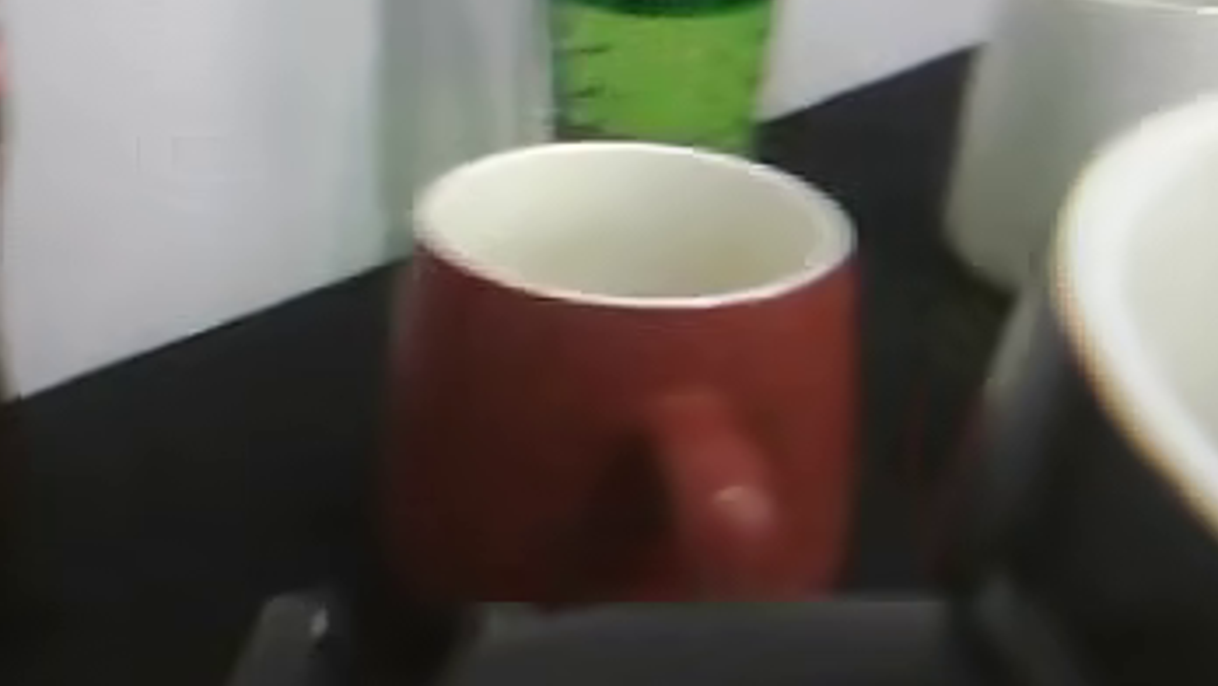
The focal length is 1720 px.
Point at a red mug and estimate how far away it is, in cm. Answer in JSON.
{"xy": [624, 330], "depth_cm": 28.7}
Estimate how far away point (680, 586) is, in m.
0.276
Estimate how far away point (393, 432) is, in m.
0.322
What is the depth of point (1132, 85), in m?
0.449
